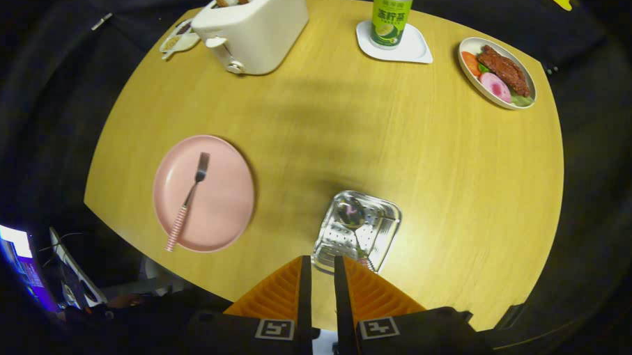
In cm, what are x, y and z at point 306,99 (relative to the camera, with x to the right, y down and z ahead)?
(-1.6, -14.9, 36.3)

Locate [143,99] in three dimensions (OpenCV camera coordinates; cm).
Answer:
(-44.9, -22.7, 42.9)

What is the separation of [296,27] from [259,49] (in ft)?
0.423

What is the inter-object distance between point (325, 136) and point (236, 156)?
14.3cm

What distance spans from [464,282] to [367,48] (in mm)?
504

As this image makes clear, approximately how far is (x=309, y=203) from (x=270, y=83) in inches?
10.07

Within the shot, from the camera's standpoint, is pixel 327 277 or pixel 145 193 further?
pixel 145 193

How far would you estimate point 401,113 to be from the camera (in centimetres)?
33.6

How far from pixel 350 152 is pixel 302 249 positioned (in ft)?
0.588

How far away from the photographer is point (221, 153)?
0.351 metres

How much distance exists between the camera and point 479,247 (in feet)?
0.910

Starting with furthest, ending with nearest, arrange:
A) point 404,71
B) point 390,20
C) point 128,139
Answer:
point 128,139
point 404,71
point 390,20

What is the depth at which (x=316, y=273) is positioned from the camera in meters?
0.309

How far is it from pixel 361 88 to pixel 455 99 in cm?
17.1

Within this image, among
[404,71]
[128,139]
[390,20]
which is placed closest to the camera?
[390,20]

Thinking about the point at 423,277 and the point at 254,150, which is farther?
the point at 254,150

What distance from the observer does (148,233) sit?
362 mm

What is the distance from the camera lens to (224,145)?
34.5 centimetres

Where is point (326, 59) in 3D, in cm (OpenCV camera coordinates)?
(1.8, -25.4, 37.6)

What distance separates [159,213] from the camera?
1.087 feet

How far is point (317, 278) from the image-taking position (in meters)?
0.308

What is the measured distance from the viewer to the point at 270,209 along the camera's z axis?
0.337 m

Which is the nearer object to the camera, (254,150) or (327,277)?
(327,277)
